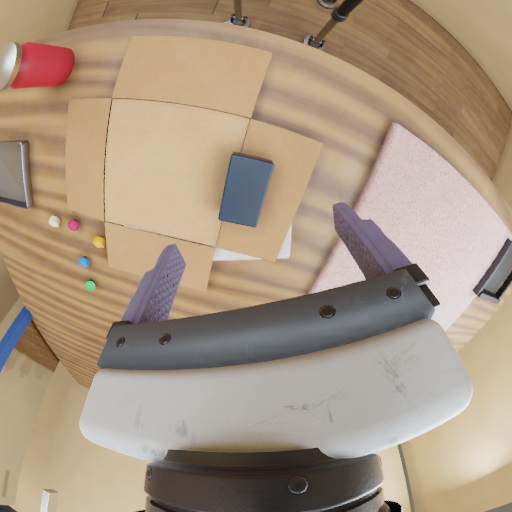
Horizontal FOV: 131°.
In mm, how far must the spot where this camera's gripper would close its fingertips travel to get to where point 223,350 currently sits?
104

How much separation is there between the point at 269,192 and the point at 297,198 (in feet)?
0.134

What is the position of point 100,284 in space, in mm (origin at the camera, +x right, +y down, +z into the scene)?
(-348, 64, 416)

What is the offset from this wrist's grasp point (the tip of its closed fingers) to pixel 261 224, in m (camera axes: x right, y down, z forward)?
(0.009, -0.032, 0.177)

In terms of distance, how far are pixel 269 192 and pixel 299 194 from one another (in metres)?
0.042

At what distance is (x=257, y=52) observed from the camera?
0.200 metres

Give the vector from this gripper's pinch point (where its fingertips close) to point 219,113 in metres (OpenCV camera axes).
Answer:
(-0.045, -0.165, 0.088)

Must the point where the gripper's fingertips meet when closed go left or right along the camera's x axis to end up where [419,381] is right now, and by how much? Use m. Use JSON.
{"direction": "right", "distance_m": 0.036}

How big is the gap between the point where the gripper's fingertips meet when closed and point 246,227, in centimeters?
18.2

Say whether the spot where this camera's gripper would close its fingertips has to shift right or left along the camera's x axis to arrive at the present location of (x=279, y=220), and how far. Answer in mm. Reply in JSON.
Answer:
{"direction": "right", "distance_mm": 36}

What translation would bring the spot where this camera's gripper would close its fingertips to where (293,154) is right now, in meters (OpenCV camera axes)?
(0.050, -0.119, 0.118)

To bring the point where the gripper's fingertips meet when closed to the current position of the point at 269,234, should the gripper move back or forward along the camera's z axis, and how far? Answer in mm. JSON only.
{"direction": "forward", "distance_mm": 186}

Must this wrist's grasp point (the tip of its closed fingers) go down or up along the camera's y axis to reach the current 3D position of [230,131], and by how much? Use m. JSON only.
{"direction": "up", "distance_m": 0.144}

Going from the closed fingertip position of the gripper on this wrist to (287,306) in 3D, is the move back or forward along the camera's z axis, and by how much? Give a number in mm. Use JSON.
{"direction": "back", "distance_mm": 88}

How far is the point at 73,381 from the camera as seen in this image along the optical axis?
0.931m

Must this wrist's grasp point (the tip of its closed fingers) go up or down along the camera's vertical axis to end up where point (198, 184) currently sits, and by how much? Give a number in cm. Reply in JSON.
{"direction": "up", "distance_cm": 8.5}

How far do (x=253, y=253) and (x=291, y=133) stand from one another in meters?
0.190

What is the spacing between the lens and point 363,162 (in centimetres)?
28.8

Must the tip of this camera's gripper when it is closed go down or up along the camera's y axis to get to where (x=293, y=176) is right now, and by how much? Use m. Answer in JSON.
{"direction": "up", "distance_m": 0.094}

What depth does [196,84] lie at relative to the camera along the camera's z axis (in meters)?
0.216
